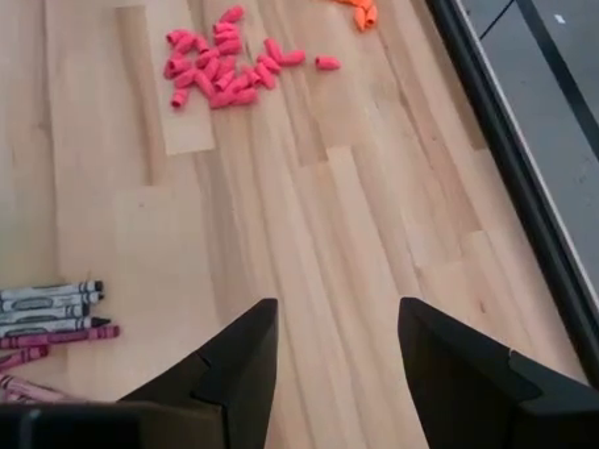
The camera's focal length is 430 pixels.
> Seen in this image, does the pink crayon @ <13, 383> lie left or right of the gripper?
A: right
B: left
B
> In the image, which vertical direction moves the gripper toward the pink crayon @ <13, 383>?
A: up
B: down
B
